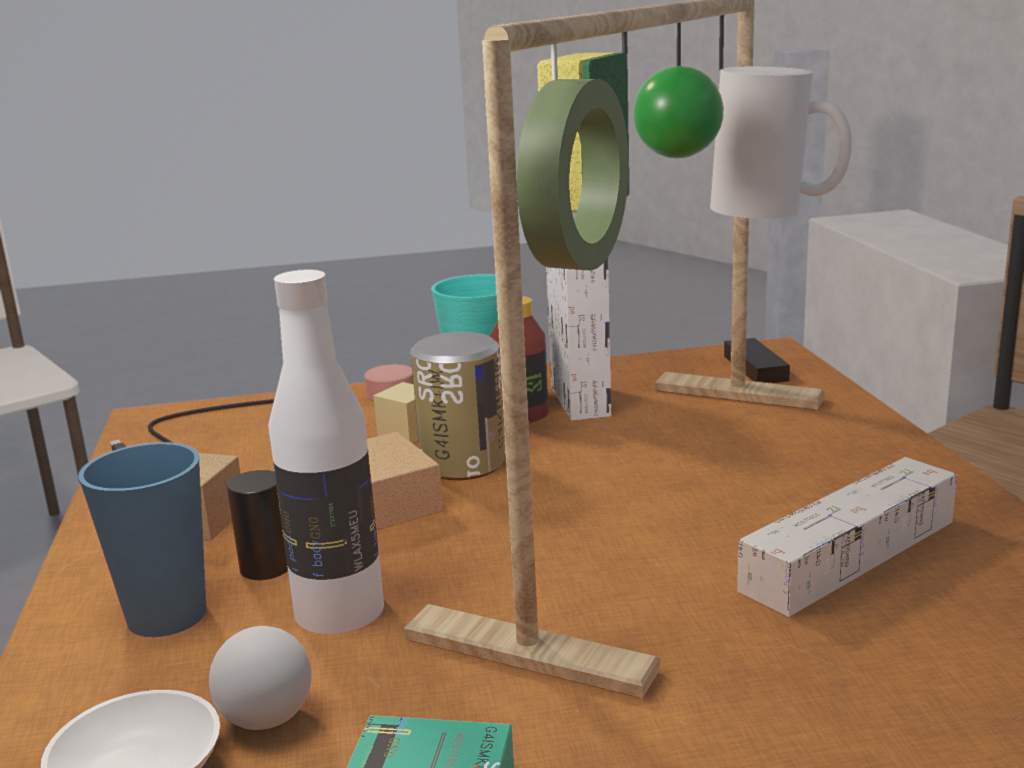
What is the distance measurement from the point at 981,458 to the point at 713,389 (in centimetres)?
97.4

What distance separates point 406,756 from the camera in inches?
21.76

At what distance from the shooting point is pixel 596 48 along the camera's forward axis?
5.293 metres

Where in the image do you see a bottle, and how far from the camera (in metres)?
[322, 469], 0.672 metres

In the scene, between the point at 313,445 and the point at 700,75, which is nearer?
the point at 313,445

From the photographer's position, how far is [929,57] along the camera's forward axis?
3.952m

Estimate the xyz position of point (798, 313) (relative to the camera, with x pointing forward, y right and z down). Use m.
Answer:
(3.663, 0.958, -0.236)

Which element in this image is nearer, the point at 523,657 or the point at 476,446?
the point at 523,657

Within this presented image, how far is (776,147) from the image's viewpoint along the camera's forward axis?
878mm

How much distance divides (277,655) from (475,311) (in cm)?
49.9

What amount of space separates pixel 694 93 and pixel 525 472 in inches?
12.83

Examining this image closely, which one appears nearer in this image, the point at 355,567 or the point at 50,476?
the point at 355,567

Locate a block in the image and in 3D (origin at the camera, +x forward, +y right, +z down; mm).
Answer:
(761, 363), at (1104, 251, -21)

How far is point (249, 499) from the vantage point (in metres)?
0.758

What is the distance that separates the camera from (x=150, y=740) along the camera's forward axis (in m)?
0.612

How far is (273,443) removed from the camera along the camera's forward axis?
680 mm

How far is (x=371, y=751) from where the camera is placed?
55.8 cm

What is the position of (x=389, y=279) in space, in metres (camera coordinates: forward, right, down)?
(4.994, -0.558, -0.476)

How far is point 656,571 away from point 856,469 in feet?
0.778
